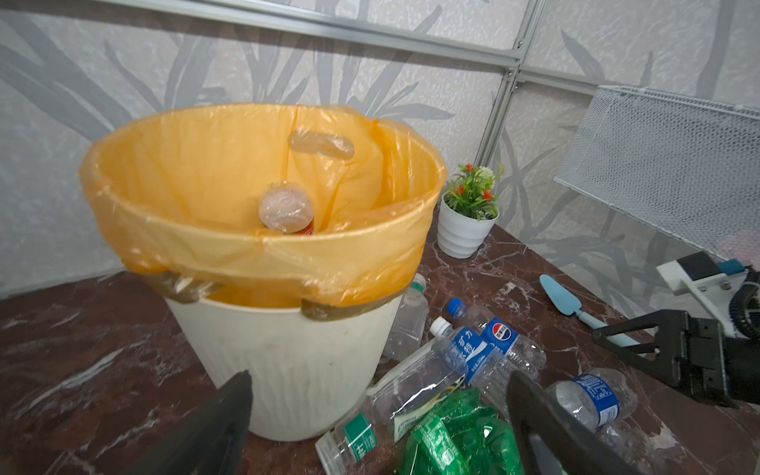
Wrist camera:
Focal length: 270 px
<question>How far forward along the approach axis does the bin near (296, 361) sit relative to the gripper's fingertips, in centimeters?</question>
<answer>8.3 centimeters</answer>
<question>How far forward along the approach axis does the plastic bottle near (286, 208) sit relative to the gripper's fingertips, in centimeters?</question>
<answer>22.6 centimeters</answer>
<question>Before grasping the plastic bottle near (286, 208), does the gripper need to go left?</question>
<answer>yep</answer>
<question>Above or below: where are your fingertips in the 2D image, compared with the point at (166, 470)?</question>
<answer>above</answer>
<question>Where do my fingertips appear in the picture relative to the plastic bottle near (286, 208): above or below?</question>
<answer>below</answer>
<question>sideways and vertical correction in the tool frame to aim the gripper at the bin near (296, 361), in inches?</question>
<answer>2.4 inches to the left / 3.4 inches down</answer>
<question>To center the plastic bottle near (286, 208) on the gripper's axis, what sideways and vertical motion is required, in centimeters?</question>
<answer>10.2 centimeters to the left / 2.2 centimeters down</answer>
